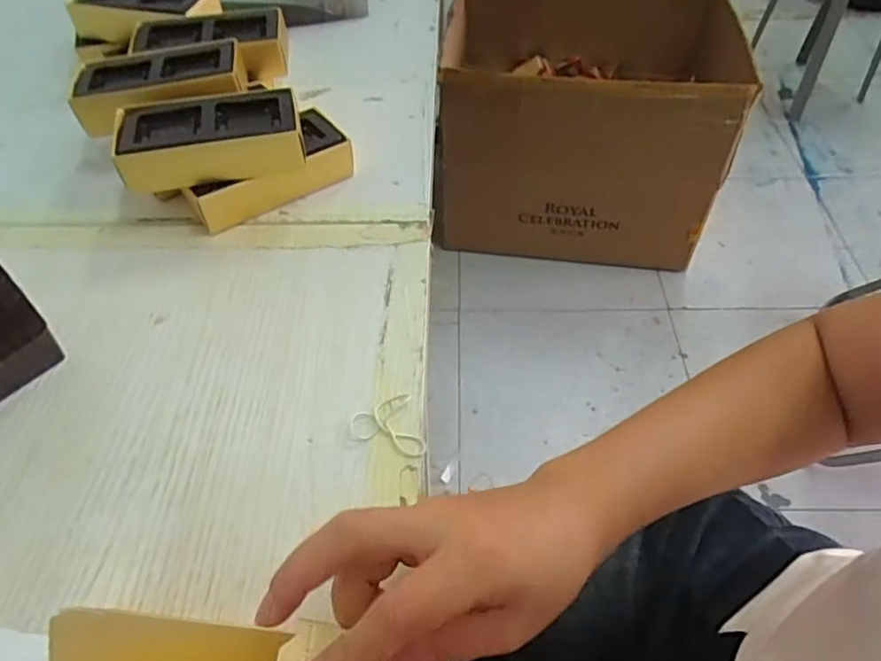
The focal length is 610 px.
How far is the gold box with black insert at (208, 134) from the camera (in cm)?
40.8
